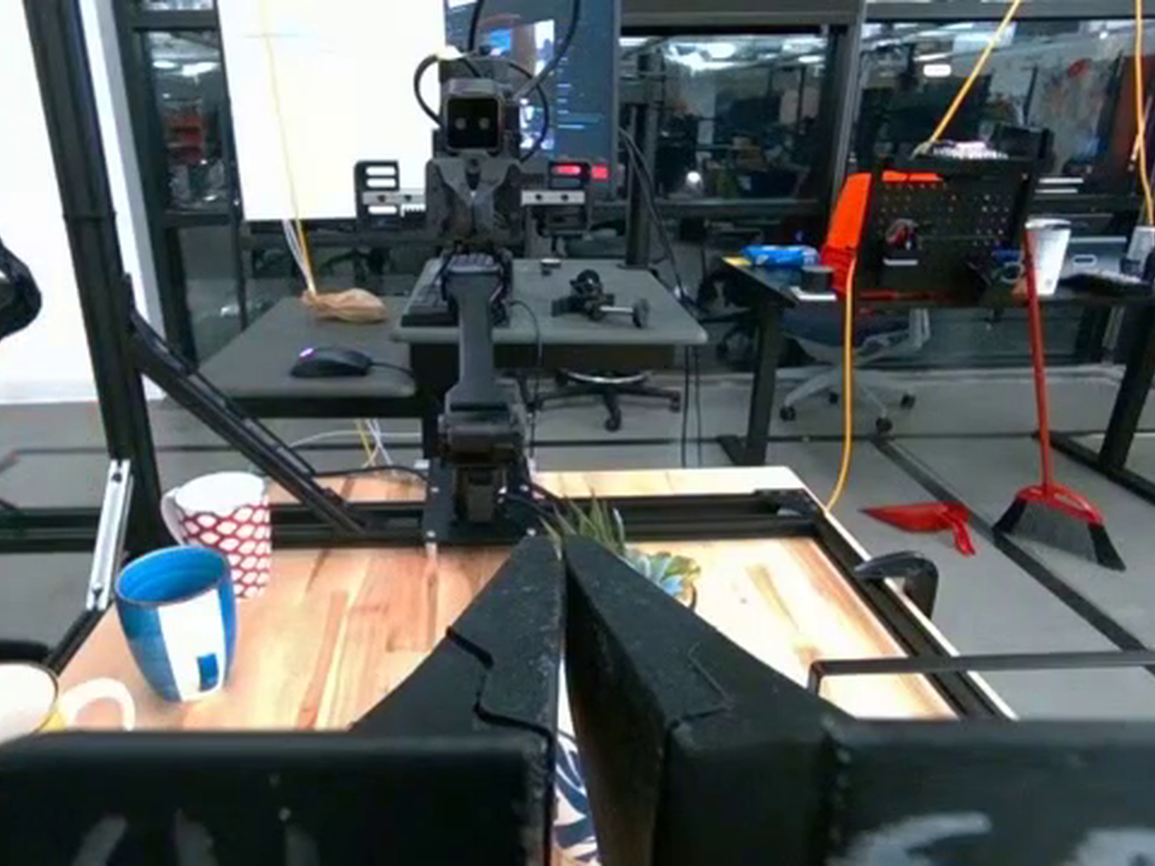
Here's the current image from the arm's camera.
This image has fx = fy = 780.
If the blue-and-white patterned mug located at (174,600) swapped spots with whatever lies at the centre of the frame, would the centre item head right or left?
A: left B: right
A
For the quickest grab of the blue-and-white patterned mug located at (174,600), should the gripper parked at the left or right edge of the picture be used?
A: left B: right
A
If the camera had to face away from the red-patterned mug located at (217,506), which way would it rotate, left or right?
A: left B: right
B
